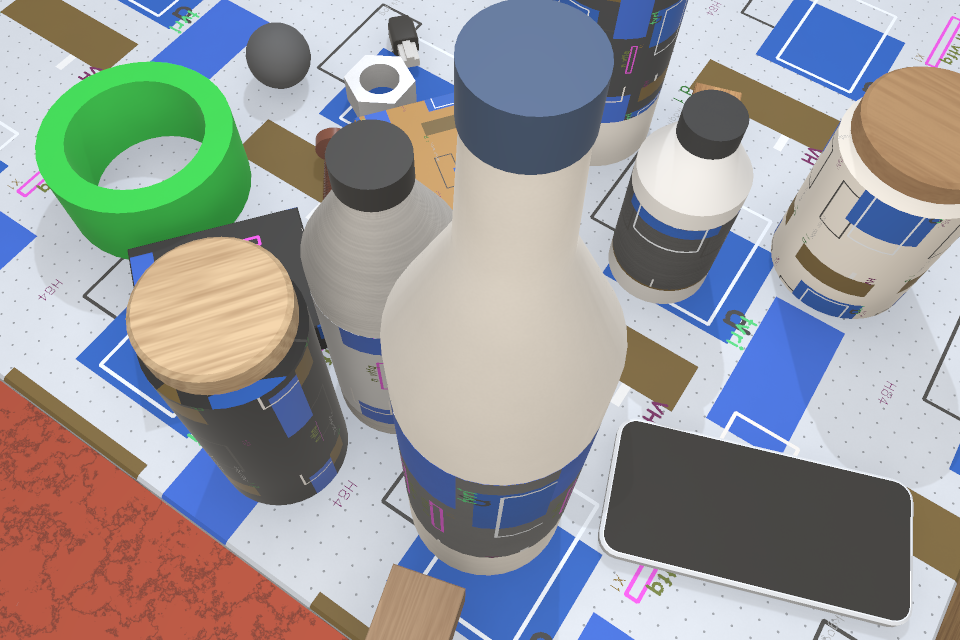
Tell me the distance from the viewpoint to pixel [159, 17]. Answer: 57.3cm
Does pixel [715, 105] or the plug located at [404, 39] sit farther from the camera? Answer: the plug located at [404, 39]
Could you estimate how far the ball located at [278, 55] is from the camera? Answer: 51.4cm
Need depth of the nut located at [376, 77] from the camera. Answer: 54.1cm
